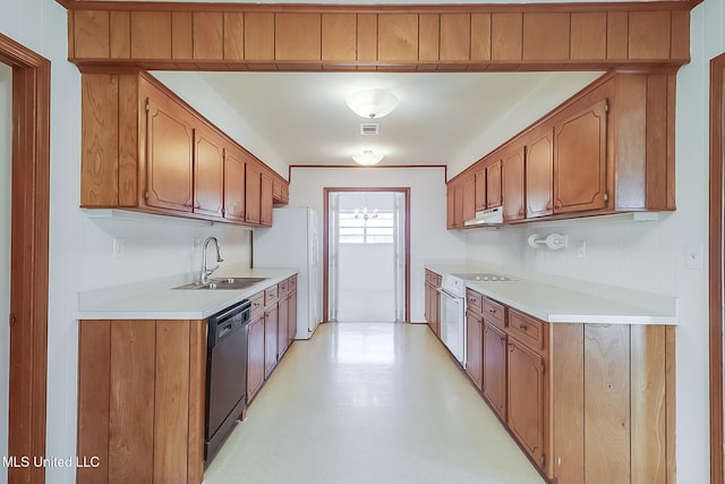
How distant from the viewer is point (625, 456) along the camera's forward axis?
5.90ft

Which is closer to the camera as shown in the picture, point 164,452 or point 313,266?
point 164,452

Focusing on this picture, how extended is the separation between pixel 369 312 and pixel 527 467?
14.4 feet

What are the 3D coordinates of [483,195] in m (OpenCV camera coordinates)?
(1.21, -0.47, 3.67)

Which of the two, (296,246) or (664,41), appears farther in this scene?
(296,246)

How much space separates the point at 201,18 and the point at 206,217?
1.30m

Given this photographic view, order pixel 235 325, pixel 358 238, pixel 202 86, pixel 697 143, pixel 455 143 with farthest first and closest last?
pixel 358 238
pixel 455 143
pixel 202 86
pixel 235 325
pixel 697 143

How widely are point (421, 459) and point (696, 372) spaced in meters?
1.43

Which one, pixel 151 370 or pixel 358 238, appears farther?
pixel 358 238

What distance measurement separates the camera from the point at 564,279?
2701 millimetres

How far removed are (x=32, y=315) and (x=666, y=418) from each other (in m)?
3.01

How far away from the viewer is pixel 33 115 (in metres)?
1.63

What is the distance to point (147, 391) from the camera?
6.06 feet

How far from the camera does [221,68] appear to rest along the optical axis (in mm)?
1807

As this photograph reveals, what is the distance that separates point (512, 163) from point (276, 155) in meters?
2.98

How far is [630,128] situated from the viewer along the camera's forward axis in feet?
5.90

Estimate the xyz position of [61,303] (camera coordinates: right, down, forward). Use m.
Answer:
(-1.45, 0.29, 1.76)

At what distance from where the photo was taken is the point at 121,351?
1848 millimetres

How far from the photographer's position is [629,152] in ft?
5.90

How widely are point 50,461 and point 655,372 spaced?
9.68 ft

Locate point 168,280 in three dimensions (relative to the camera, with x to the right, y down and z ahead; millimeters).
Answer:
(-1411, 280, 2654)

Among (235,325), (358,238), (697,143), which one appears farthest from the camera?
(358,238)

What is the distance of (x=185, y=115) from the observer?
2.25 metres
